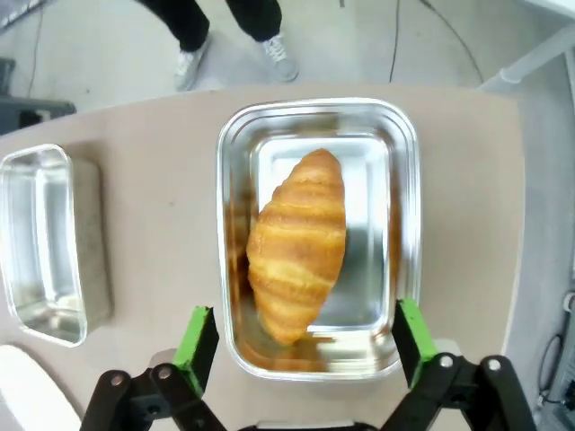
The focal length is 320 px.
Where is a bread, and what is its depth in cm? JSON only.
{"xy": [298, 245], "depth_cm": 20.6}
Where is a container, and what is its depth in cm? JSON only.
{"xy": [232, 233], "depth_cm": 21.5}
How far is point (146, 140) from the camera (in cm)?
26.4
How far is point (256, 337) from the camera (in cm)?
23.7
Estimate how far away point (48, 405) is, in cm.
32.4
